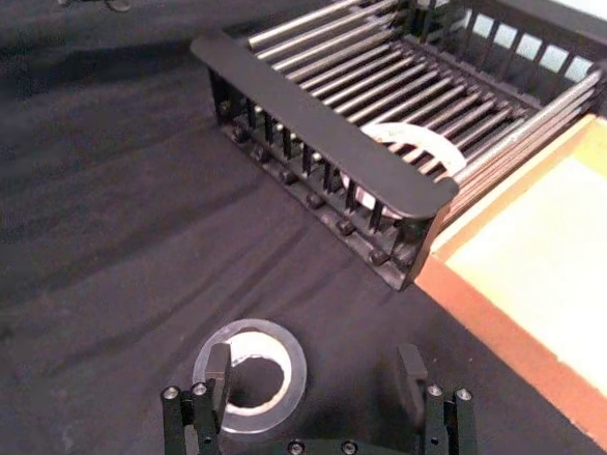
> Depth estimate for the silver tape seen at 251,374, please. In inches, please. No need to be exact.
9 in
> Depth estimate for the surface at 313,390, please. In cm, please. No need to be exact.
23 cm
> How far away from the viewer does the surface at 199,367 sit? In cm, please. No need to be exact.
23 cm
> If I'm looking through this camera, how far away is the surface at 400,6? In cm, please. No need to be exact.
41 cm
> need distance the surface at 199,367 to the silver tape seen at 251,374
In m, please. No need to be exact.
0.03 m
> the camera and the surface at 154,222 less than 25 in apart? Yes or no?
yes
